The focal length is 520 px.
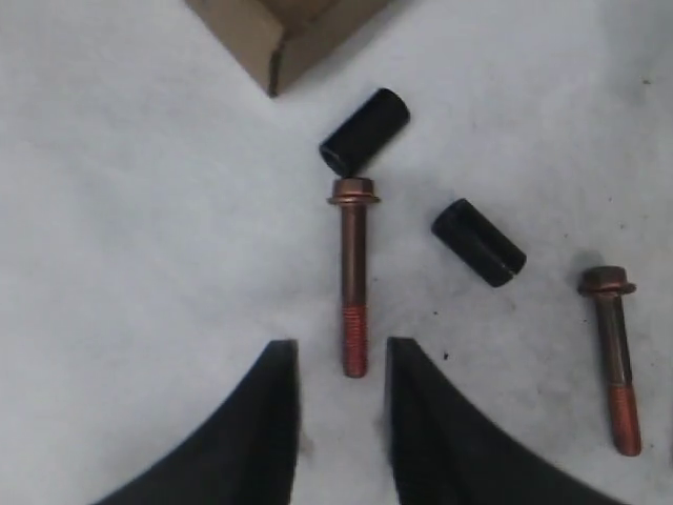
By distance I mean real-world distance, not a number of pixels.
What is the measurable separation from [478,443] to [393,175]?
0.482 feet

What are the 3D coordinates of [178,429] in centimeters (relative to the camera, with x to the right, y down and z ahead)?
(-5.8, 7.3, 19.0)

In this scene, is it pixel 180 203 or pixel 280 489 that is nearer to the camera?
pixel 280 489

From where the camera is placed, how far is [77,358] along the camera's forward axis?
0.614 feet

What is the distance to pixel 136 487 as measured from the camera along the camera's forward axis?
64mm

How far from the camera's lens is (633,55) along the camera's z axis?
0.234 metres

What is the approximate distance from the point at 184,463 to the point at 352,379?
0.137 metres

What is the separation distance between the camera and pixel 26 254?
0.615 ft

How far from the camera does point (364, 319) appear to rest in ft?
0.642

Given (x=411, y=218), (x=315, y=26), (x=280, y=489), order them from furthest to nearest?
(x=411, y=218), (x=315, y=26), (x=280, y=489)

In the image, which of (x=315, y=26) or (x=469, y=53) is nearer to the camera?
(x=315, y=26)

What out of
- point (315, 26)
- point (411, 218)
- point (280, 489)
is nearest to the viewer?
point (280, 489)

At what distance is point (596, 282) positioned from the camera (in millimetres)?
206

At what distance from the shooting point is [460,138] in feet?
0.713

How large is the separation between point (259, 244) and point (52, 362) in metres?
0.083

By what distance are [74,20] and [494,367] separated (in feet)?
0.694

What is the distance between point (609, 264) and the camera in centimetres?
22.3

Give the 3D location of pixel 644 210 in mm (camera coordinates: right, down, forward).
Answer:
(133, -8, 228)

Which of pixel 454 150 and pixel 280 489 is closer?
pixel 280 489

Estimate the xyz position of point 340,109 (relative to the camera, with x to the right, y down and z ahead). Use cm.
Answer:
(0.1, -4.9, 21.1)

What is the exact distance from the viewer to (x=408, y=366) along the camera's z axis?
0.098m

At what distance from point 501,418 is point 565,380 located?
0.032 meters

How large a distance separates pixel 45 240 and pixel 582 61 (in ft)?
0.753
